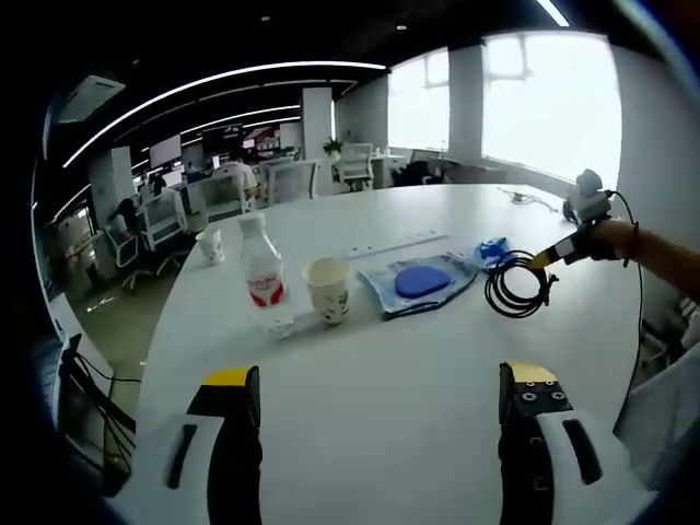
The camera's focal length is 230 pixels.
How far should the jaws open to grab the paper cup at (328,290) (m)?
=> 0.052 metres
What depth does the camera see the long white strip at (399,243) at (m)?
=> 0.567 metres
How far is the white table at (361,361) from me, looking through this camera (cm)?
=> 27.7 centimetres
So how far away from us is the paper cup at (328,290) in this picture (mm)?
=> 293 millimetres
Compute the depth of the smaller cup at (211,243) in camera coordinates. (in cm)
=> 47.4 centimetres
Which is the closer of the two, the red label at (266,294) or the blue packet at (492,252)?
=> the red label
